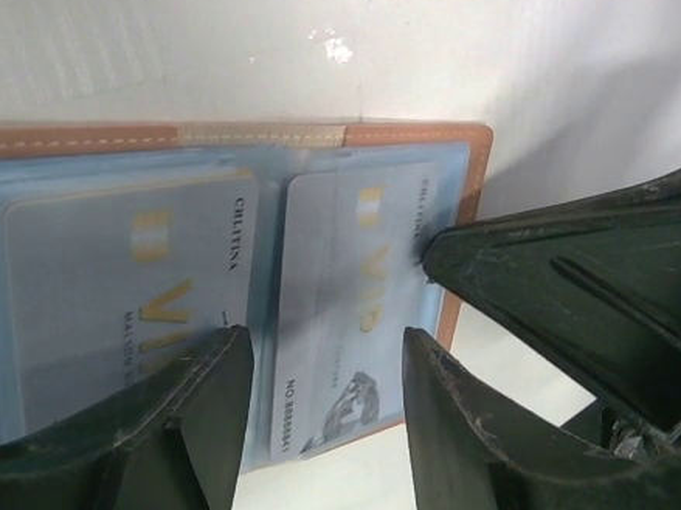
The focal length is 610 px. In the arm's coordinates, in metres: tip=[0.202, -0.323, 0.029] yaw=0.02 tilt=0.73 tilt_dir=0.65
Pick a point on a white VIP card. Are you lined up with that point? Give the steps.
White VIP card: at (354, 284)
Spot straight below the gripper: (292, 307)
Offset right in the picture ≈ 0.020 m
Offset up in the picture ≈ 0.001 m
Picture right, in the arm's axes = (cos(yaw), sin(yaw)) = (cos(0.02), sin(0.02)) = (1.000, 0.020)
Picture up, in the arm's axes = (-sin(yaw), cos(yaw)) = (-0.020, 1.000)
Move = offset right * picture right + offset up * picture up = 0.020 * (1.000, 0.020) + 0.001 * (-0.020, 1.000) = (0.020, 0.001) m
Goal = tip + move = (0.202, -0.323) + (0.020, 0.001) = (0.222, -0.322) m
Distance to move = sqrt(0.020^2 + 0.001^2) = 0.02002 m
Lined up (within 0.02 m)? 0.02002 >= 0.02, so no
